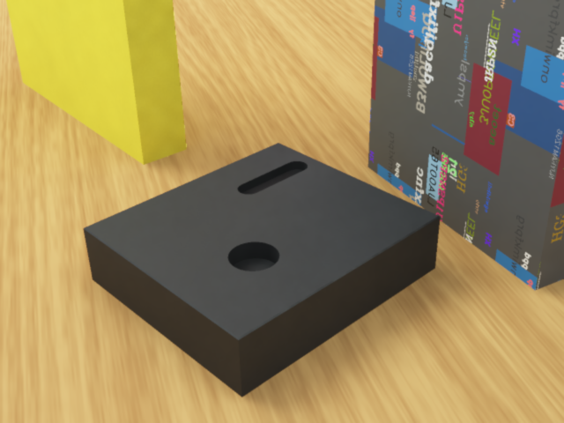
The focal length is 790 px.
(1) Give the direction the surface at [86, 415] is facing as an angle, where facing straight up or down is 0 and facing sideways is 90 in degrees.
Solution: Around 0 deg.
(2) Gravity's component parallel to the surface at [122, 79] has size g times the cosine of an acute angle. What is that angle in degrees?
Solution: Around 0 deg.
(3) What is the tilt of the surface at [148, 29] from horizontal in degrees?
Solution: Around 90 deg.
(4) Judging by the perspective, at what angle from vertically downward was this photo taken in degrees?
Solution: Around 59 deg.
